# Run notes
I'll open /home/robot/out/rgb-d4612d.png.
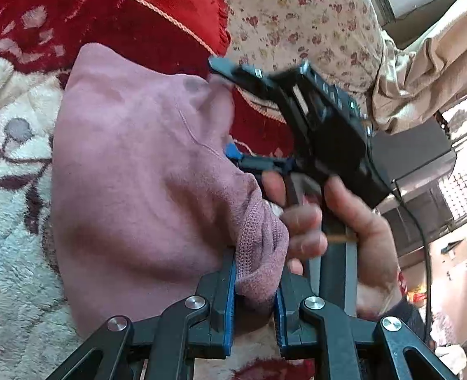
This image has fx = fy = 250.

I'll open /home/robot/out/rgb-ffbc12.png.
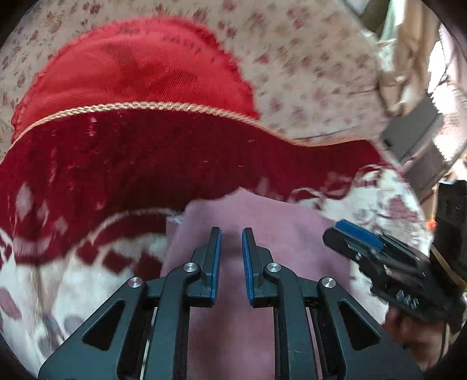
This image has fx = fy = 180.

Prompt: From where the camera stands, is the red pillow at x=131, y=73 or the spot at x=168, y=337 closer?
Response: The spot at x=168, y=337 sits closer.

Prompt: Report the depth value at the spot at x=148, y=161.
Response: I'd estimate 141mm.

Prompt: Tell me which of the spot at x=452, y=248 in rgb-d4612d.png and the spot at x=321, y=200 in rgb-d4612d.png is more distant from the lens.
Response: The spot at x=452, y=248 in rgb-d4612d.png is farther.

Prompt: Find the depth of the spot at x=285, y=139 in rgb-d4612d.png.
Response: 586mm or so.

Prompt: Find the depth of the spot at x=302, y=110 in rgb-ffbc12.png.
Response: Estimated at 339mm.

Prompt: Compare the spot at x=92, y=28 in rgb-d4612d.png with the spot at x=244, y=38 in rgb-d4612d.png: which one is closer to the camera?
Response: The spot at x=92, y=28 in rgb-d4612d.png is in front.

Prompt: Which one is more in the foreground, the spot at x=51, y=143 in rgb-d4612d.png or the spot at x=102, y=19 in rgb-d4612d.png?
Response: The spot at x=51, y=143 in rgb-d4612d.png, it seems.

